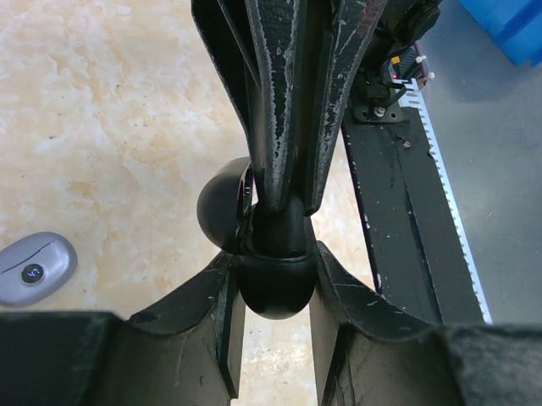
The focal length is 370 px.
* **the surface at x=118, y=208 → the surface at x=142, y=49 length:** 7.4 inches
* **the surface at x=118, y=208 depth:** 13.1 inches
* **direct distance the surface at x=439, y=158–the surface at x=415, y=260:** 5.7 inches
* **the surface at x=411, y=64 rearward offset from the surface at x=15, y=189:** 7.6 inches
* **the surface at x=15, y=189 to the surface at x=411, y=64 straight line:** 19.5 inches
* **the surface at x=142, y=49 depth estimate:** 15.8 inches
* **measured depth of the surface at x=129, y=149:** 14.0 inches
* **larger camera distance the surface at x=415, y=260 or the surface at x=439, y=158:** the surface at x=439, y=158
